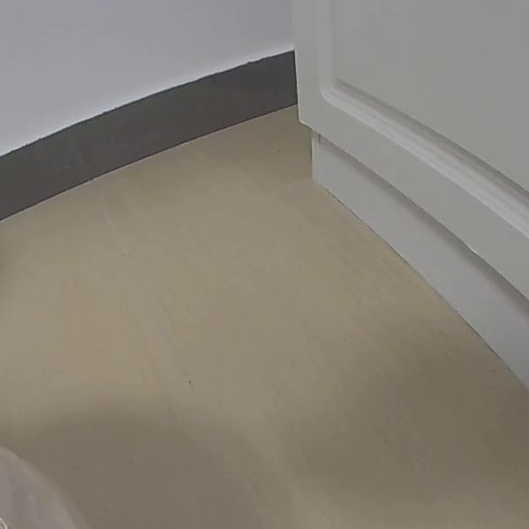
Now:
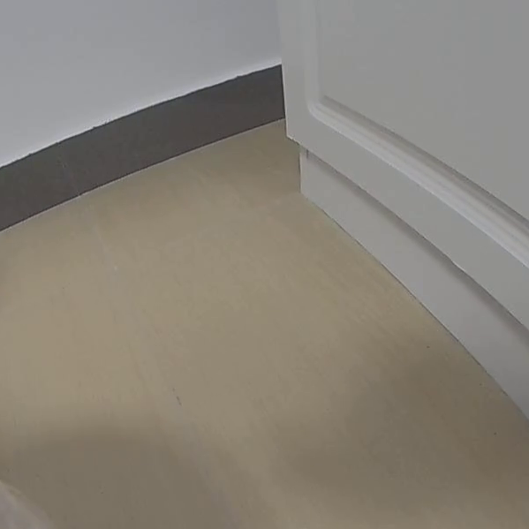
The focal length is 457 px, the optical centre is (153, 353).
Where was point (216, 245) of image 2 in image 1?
[228, 231]
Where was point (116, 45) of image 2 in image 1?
[127, 30]
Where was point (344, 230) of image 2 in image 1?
[356, 217]
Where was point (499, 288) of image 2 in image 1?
[514, 272]
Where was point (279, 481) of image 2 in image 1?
[292, 465]
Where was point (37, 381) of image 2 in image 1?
[47, 365]
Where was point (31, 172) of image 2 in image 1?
[41, 158]
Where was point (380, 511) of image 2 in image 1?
[393, 496]
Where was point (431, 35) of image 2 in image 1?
[447, 18]
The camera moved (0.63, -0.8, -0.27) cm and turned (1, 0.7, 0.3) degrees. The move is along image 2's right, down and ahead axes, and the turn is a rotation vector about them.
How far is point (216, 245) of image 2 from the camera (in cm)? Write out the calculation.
In image 1: (228, 231)
Lens distortion: small
Without the rotation = (228, 231) rotated by (-1, -0.7, -0.3) degrees = (221, 239)
Parallax in y = 239 − 245 = -6 px, too small to triangulate
Depth by eye ≈ 54.5 cm
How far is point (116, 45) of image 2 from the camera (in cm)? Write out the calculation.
In image 1: (127, 30)
Lens distortion: too large to triangulate
Depth by eye ≈ 55.0 cm
